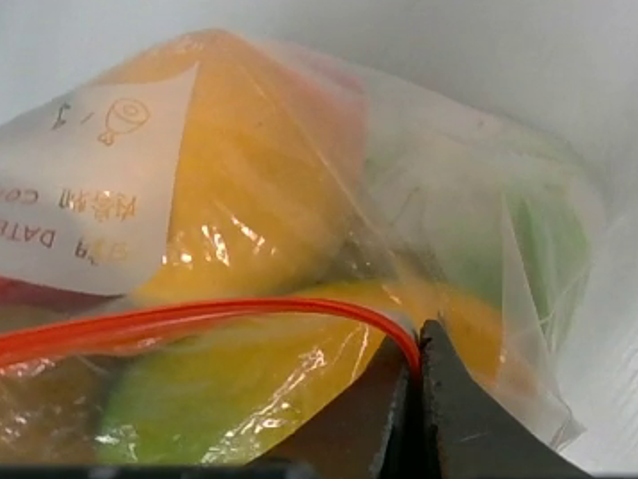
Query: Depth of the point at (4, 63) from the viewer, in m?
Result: 0.402
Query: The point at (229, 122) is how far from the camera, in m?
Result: 0.187
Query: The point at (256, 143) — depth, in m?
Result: 0.186
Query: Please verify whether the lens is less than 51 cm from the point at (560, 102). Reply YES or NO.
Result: YES
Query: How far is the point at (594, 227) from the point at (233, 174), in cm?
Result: 18.5
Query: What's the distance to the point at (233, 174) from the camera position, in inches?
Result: 7.1
